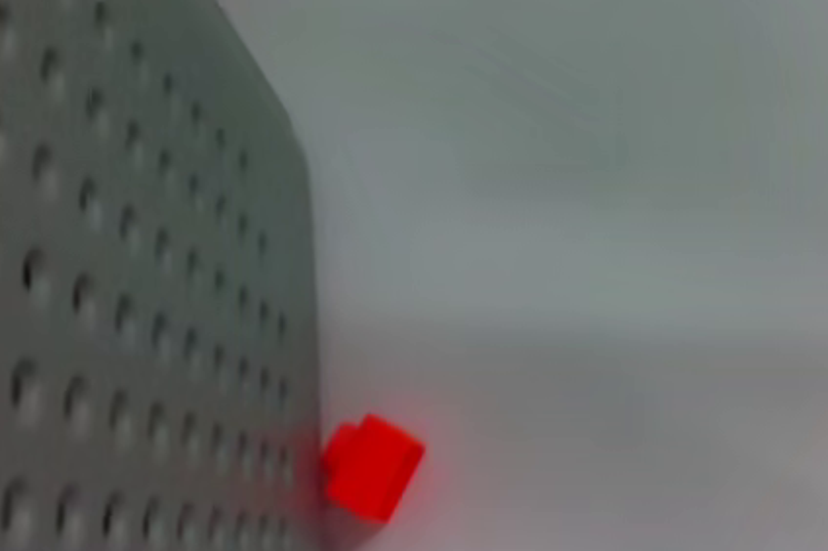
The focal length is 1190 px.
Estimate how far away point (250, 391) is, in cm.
16.9
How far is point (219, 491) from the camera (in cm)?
15.1
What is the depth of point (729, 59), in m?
0.229
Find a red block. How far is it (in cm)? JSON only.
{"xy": [372, 460], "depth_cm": 19.8}
